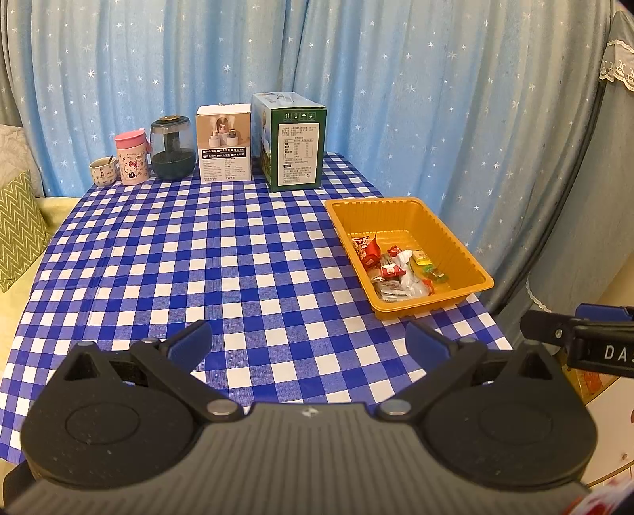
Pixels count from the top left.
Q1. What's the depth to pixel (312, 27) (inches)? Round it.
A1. 28 inches.

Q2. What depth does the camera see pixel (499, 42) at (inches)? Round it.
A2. 26 inches.

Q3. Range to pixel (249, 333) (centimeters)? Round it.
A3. 38 centimeters.

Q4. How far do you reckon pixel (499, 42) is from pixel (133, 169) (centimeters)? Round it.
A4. 121 centimeters.

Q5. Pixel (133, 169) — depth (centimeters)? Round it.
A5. 67 centimeters.

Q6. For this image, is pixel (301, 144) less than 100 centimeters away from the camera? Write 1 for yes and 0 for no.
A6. 1

